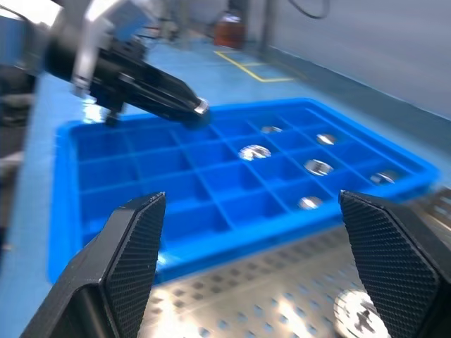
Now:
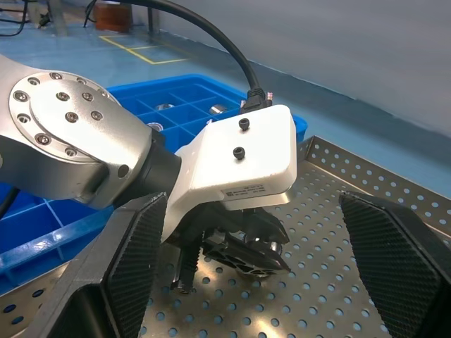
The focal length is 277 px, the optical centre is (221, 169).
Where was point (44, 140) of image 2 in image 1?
moved
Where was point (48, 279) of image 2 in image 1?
hidden
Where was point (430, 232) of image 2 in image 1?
on the gripper
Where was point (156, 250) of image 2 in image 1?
on the gripper
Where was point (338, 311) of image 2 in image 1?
out of view
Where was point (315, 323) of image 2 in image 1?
out of view
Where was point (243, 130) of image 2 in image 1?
moved
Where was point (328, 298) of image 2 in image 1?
out of view
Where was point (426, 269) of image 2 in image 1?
on the gripper
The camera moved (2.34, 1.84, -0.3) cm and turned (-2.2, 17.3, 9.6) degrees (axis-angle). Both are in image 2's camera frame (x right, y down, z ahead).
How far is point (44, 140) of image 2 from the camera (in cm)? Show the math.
Match in image 1: it moved, so can't triangulate
Depth by eye: about 12.5 cm
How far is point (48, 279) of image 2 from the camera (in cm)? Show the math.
Match in image 1: hidden, so can't triangulate
Depth by eye: about 18.9 cm
